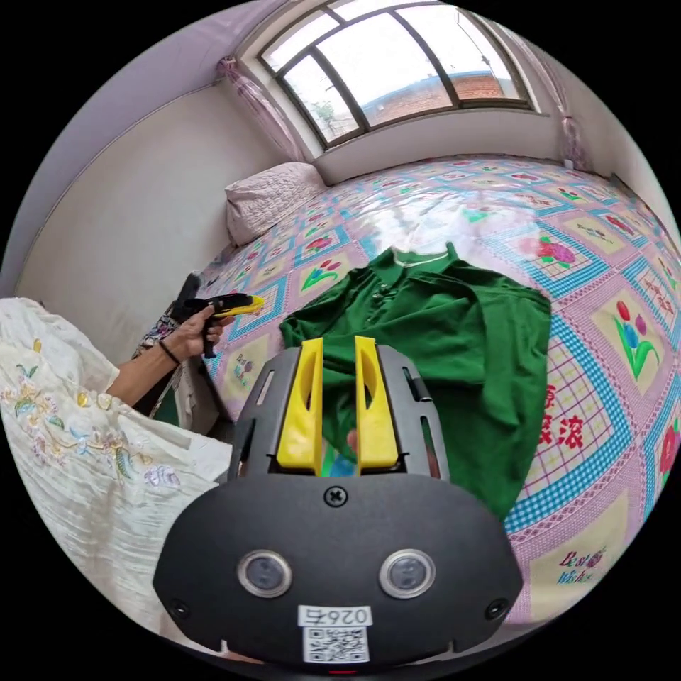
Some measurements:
Question: Which has the larger distance to the camera, the spot at column 319, row 276 or the spot at column 516, row 395?
Answer: the spot at column 319, row 276

Question: Check the photo: how much farther is the spot at column 214, row 259 than the spot at column 246, row 230, in cm?
Answer: It's 30 cm deeper.

Question: What is the distance between the camera and the spot at column 358, row 175, in cm?
Answer: Its depth is about 166 cm.

Question: Tell me whether the spot at column 418, row 211 is closer to the camera than the spot at column 253, row 245. (yes/no)
Answer: yes

Question: dist the spot at column 358, row 175 to the spot at column 214, row 259, in cm?
Answer: Somewhere around 192 cm.

Question: dist the spot at column 418, row 211 to the spot at column 319, row 276, in cm?
Answer: The distance is about 45 cm.

